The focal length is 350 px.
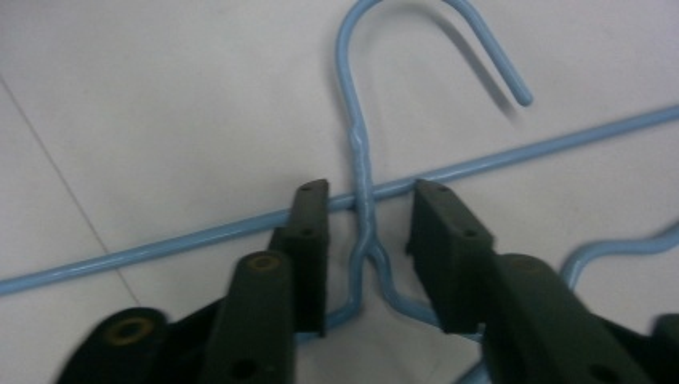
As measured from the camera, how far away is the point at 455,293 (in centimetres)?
7.0

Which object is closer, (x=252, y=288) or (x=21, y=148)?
(x=252, y=288)

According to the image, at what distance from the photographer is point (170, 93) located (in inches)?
4.52

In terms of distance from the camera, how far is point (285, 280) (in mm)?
64

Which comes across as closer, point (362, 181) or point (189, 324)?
point (189, 324)

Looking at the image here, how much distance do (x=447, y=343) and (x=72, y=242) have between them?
12.2 cm

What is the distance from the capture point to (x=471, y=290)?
7.0cm

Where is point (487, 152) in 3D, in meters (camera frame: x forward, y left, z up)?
(0.113, -0.048, 0.013)

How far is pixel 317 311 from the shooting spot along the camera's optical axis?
7.4 cm

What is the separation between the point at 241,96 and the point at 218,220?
4.1cm

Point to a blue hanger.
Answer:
(362, 199)

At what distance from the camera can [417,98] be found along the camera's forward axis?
11.5 cm

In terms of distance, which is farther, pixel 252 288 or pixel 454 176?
pixel 454 176

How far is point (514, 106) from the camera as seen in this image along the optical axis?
4.50 inches

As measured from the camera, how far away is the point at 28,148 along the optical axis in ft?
0.371

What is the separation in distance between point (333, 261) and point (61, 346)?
8.8 centimetres

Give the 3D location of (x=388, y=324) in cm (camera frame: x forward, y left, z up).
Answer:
(10.7, -1.5, -4.1)

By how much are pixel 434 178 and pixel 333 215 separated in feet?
0.112
